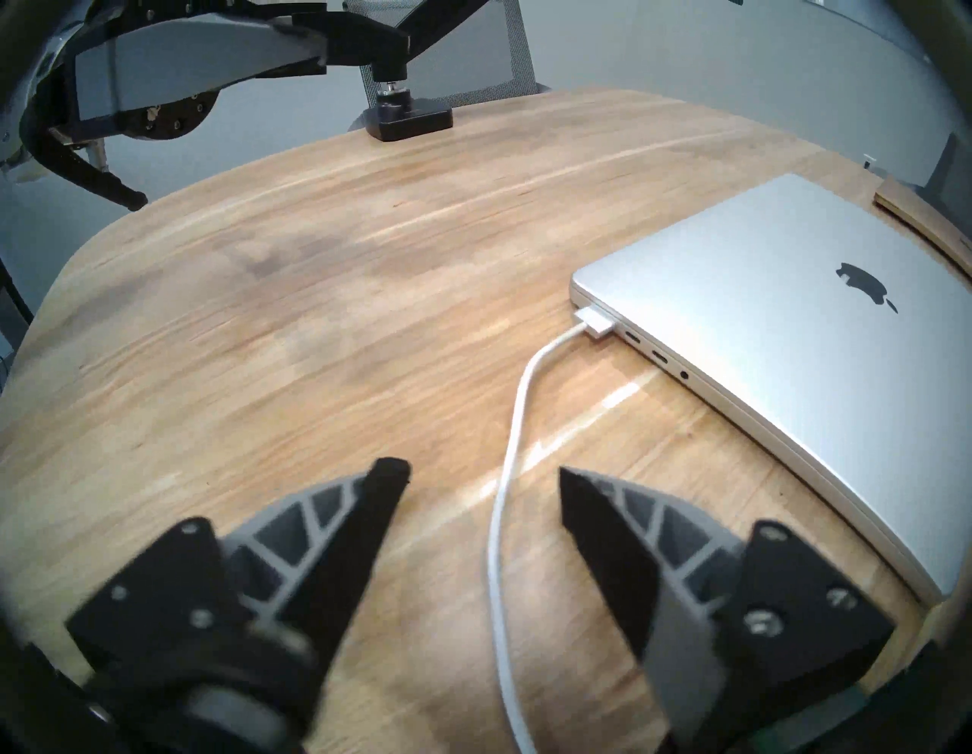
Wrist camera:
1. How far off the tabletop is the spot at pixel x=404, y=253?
About 0.000 metres
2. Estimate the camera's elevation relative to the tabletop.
About 0.125 metres
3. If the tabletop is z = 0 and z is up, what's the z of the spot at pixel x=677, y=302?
About 0.016 metres
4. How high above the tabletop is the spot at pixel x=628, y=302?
About 0.016 metres
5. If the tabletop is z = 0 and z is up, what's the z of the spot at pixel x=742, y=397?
About 0.015 metres
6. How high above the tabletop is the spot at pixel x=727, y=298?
About 0.016 metres
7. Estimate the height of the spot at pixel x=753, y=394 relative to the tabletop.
About 0.015 metres
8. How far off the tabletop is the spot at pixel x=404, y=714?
About 0.000 metres
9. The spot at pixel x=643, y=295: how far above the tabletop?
About 0.016 metres
